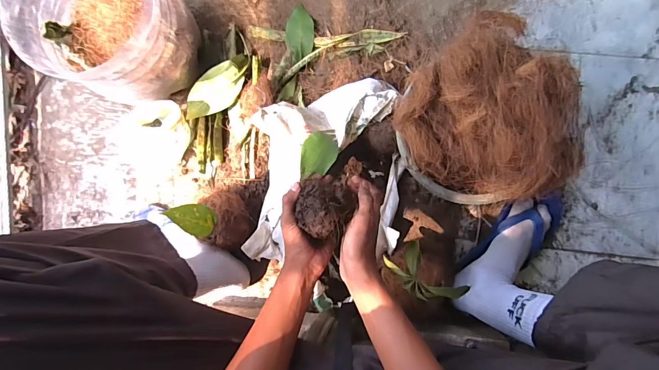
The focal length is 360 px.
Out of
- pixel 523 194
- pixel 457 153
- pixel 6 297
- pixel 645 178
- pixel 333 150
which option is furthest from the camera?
pixel 645 178

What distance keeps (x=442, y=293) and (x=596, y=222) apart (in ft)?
1.277

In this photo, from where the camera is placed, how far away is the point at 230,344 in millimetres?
436

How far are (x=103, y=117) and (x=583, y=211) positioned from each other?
103.1cm

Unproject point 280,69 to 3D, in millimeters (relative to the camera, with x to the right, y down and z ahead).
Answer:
(-102, -239, 739)

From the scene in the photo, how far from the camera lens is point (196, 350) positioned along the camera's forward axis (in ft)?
1.352

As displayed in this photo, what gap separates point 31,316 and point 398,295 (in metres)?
0.519

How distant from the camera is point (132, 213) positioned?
2.506ft

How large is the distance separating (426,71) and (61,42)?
0.625 meters

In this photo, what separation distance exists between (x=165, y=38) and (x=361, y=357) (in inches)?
23.59

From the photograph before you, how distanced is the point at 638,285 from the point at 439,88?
1.156 ft

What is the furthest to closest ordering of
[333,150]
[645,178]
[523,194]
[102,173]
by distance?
1. [102,173]
2. [645,178]
3. [333,150]
4. [523,194]

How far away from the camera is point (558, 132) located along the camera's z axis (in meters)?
0.463

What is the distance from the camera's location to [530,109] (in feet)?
1.533

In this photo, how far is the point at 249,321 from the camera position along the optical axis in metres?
0.465

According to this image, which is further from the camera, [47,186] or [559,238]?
[47,186]

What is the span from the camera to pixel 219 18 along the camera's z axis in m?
0.776

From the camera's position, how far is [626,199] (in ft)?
2.291

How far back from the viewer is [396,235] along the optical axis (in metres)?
0.675

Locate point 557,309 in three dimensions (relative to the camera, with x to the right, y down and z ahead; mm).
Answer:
(302, 165, 472)

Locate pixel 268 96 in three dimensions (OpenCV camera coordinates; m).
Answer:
(-0.122, -0.179, 0.715)

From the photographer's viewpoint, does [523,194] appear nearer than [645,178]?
Yes

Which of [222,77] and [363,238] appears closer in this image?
[363,238]
